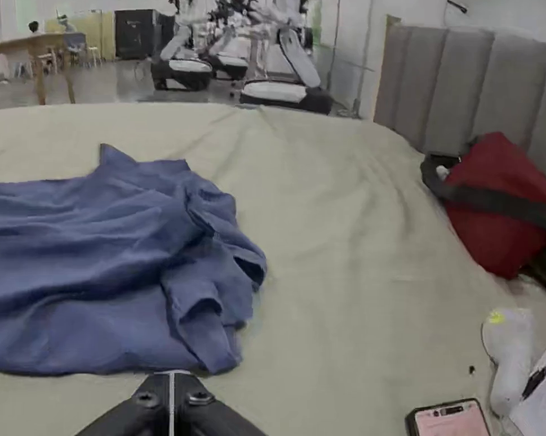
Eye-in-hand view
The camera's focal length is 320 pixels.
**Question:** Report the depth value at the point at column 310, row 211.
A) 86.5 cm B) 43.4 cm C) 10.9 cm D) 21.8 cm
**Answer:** B

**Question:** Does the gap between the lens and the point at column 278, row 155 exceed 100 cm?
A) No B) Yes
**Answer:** A

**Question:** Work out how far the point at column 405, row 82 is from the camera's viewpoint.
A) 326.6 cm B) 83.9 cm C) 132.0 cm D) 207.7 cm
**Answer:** B

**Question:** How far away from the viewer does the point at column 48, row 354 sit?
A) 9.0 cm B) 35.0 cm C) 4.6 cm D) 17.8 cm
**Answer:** D

